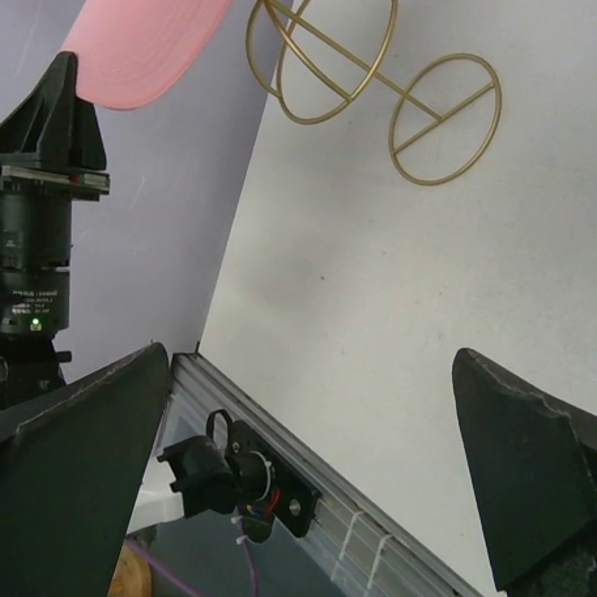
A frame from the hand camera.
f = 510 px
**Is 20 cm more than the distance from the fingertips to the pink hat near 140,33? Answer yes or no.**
No

